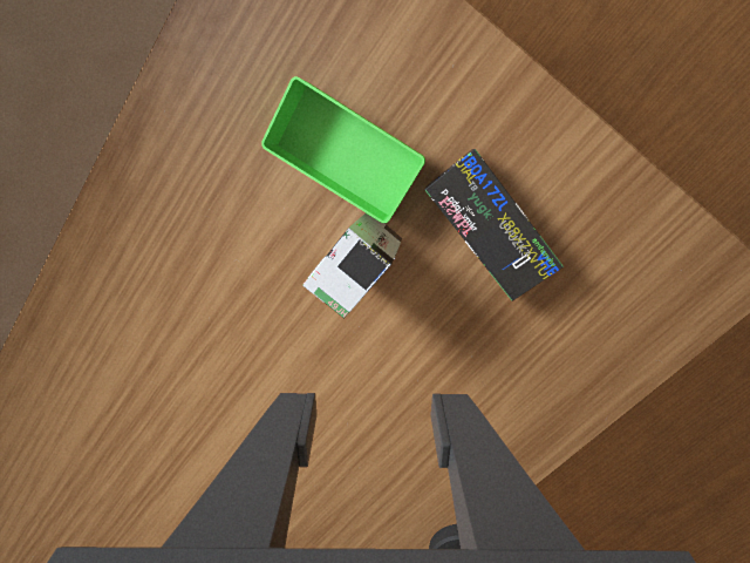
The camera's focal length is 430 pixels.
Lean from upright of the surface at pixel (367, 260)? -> 90°
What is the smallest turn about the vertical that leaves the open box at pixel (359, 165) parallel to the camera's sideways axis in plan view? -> 31°
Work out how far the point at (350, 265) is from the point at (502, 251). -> 0.15 m
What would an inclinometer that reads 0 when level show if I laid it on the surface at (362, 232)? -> 89°
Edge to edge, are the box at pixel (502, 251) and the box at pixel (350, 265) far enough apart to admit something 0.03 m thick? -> yes
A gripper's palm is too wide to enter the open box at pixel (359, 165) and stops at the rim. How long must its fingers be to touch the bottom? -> 0.04 m
